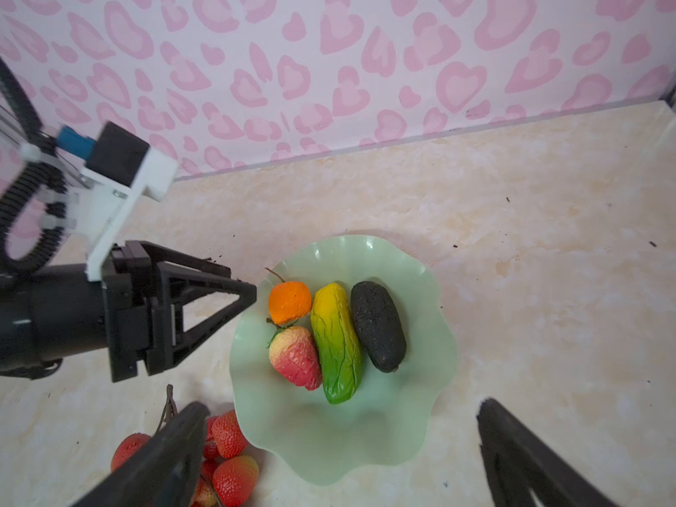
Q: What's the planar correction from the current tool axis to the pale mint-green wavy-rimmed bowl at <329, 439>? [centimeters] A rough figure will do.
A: Left 1 cm, down 17 cm.
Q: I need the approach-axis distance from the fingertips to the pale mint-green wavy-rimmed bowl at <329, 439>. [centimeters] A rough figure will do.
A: Roughly 10 cm.
